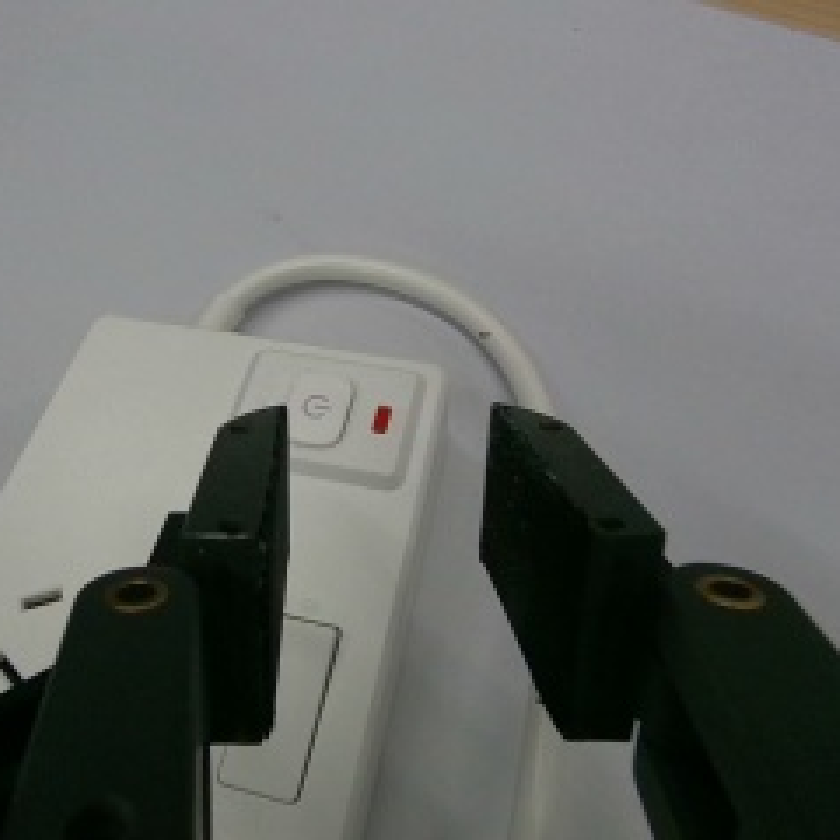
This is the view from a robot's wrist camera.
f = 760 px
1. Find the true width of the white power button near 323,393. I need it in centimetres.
1.2 centimetres.
